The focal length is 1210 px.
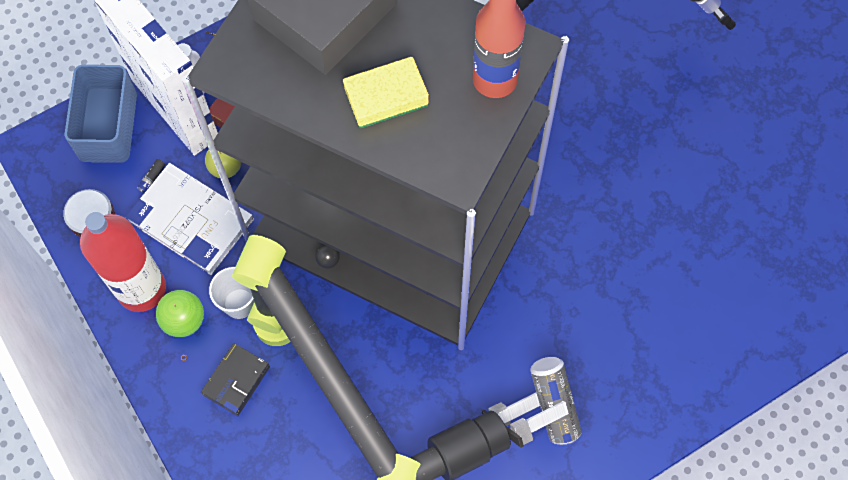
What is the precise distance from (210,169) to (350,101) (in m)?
0.670

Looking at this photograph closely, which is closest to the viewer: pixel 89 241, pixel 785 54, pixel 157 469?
pixel 89 241

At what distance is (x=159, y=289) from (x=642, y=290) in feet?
2.758

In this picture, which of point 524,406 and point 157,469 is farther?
point 157,469

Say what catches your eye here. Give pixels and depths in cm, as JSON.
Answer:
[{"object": "bottle", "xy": [122, 261], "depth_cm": 190.6}, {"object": "box", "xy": [156, 68], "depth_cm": 197.1}]

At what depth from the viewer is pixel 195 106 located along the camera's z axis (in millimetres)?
1664

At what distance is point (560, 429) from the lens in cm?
189.8

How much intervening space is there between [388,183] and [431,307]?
0.401 meters

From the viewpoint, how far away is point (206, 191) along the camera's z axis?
2175mm

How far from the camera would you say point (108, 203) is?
2155mm

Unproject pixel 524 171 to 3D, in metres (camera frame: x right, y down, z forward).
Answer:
(0.164, -0.112, 1.980)

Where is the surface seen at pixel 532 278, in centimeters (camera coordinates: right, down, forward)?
(19.1, 6.8, 213.4)

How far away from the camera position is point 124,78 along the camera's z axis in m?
2.188

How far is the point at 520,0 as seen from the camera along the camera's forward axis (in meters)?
1.997

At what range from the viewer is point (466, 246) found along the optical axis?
1628 millimetres

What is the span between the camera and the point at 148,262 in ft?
6.571

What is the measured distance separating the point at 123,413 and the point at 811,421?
150.9 centimetres

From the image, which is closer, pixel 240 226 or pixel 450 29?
pixel 450 29
